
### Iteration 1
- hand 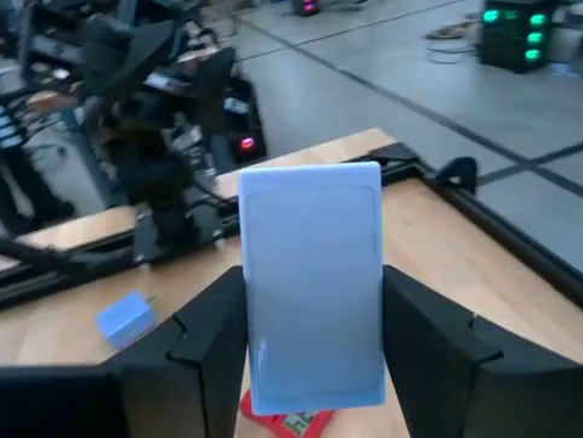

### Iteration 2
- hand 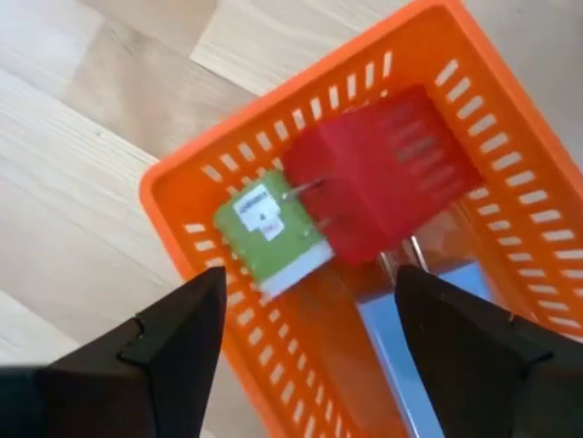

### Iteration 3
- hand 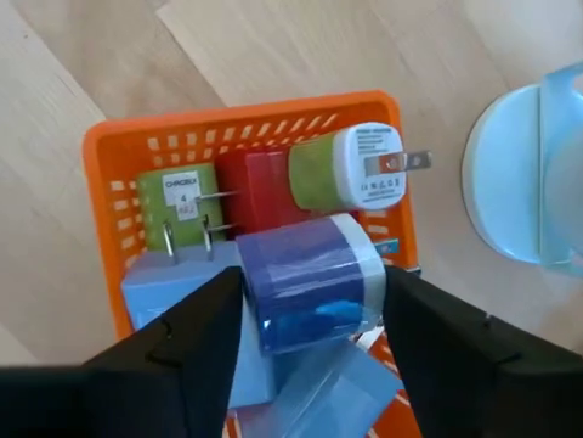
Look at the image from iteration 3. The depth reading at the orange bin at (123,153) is 0.14 m.
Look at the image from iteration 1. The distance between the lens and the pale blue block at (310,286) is 0.10 m.
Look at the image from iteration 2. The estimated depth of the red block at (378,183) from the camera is 0.13 m.
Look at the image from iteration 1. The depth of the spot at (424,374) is 0.08 m.
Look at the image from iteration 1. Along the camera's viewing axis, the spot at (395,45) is 4.10 m out.
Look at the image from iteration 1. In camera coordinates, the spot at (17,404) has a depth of 0.03 m.
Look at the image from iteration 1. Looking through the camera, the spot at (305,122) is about 2.98 m away.
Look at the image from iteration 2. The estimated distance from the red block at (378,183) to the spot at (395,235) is 0.02 m.
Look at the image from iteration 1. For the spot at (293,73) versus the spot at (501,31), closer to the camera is the spot at (501,31).
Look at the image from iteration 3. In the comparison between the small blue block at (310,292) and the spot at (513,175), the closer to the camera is the small blue block at (310,292).
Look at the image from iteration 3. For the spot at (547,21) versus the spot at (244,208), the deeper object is the spot at (547,21).
